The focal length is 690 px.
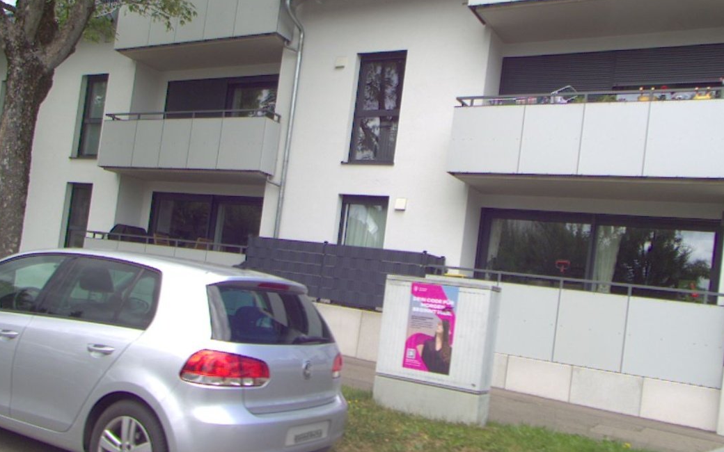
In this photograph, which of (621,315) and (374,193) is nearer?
(621,315)

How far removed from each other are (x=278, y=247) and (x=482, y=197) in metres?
4.05

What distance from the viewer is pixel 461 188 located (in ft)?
41.6

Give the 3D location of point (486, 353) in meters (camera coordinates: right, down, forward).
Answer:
(1.18, 1.18, 6.54)

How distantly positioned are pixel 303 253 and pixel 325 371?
31.2 ft

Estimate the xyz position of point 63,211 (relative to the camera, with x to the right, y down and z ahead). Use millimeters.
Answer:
(-8008, -357, 18187)

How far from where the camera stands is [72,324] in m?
4.29

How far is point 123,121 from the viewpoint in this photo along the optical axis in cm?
1746

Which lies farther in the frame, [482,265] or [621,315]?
[482,265]

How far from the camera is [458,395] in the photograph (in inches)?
257

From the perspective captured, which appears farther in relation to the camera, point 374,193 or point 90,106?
point 90,106

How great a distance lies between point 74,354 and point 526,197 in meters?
10.0

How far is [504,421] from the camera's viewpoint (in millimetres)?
8024

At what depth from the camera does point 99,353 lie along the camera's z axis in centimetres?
408

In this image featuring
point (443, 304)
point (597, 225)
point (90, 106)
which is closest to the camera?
point (443, 304)

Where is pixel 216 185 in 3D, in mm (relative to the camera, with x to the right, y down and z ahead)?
(-3550, -945, 16690)

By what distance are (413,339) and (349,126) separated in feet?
26.0

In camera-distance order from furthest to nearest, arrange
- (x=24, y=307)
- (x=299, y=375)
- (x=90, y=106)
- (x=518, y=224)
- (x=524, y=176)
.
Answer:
1. (x=90, y=106)
2. (x=518, y=224)
3. (x=524, y=176)
4. (x=24, y=307)
5. (x=299, y=375)

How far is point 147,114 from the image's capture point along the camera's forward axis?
58.7 ft

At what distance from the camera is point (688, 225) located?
11633 millimetres

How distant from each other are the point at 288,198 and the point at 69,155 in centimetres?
743

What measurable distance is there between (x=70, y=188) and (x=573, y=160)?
526 inches

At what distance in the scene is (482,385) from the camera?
6495mm
